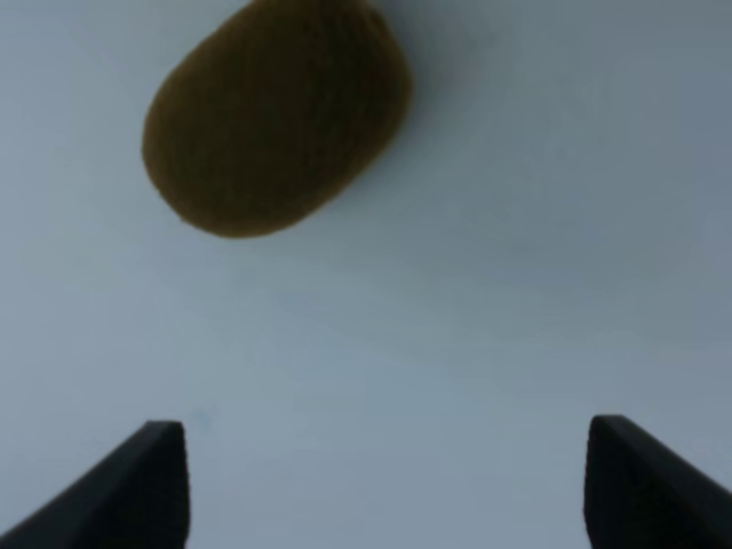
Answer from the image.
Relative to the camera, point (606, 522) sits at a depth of 11.2 centimeters.
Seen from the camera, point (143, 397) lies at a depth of 24.7 centimeters.
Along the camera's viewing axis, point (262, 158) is 18.2 centimeters out.
